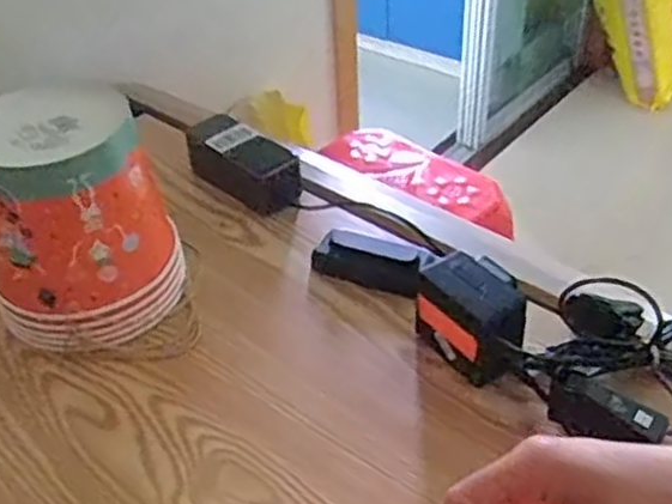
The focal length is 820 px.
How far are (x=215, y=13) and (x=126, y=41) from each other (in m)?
0.144

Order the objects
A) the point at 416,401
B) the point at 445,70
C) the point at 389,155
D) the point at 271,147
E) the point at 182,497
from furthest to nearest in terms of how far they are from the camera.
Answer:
the point at 445,70 > the point at 389,155 > the point at 271,147 > the point at 416,401 > the point at 182,497

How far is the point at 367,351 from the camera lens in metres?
0.659

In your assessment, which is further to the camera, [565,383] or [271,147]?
[271,147]

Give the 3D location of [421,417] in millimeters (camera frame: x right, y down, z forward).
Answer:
(63, 122, 603)

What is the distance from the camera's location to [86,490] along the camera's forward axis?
0.561m

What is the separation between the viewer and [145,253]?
25.93 inches

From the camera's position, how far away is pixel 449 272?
622 millimetres

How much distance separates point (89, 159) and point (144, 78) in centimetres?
71.6

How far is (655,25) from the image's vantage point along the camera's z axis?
219.5 cm

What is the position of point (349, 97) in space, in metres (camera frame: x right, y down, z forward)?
(0.024, -0.286, 1.520)

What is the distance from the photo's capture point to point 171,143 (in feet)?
2.909

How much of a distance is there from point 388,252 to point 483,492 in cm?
37.2

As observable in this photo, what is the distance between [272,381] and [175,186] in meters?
0.287

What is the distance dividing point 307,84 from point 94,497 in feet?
3.080

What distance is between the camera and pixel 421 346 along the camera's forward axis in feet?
2.141

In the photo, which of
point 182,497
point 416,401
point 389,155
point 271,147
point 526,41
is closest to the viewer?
point 182,497

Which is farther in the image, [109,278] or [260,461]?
[109,278]

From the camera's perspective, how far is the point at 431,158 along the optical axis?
1140 millimetres

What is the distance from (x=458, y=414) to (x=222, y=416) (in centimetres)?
17.6

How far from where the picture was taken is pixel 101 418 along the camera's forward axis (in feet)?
2.002

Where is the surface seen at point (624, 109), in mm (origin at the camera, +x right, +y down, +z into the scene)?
(817, -403, 2350)
